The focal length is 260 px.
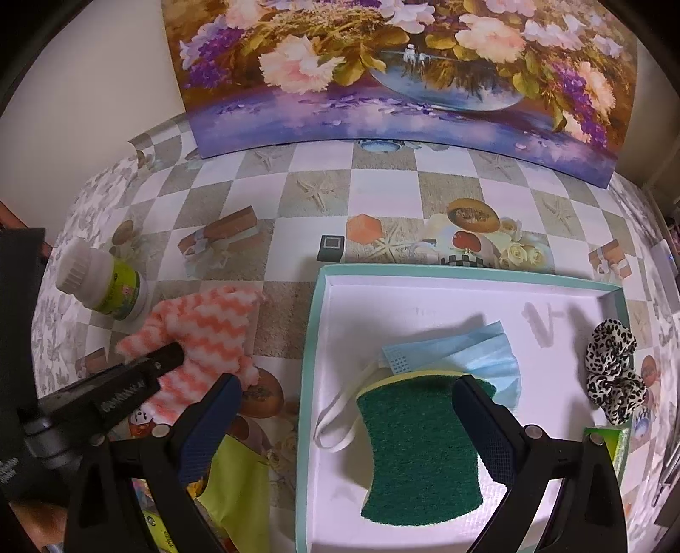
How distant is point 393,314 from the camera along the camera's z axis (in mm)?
186

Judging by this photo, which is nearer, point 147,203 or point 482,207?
point 482,207

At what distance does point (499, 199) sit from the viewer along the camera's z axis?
0.214 meters

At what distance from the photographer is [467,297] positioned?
18.4 cm

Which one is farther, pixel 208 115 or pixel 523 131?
pixel 208 115

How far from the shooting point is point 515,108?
0.595 ft

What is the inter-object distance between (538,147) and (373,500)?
0.382 meters

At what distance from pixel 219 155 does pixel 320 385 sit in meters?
0.305

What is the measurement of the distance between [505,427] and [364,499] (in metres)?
0.133

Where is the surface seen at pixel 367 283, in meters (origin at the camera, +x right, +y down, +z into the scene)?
(0.017, -0.012, 0.190)

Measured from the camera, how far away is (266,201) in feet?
0.773

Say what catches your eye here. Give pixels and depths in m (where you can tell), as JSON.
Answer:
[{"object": "leopard scrunchie", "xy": [612, 365]}, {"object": "checkered tablecloth", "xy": [382, 183], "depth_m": 0.229}, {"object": "green scouring sponge", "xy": [420, 454], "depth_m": 0.117}, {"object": "blue face mask", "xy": [463, 353], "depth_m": 0.148}, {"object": "teal-rimmed white tray", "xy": [312, 340], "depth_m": 0.162}]

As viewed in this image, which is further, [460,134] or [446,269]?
[460,134]

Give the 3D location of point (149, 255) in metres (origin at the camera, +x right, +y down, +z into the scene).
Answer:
(-0.223, -0.050, 0.235)

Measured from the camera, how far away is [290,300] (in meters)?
0.201

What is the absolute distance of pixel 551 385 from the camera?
0.506 ft

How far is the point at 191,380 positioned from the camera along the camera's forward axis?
156mm

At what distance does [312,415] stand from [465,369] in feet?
0.336
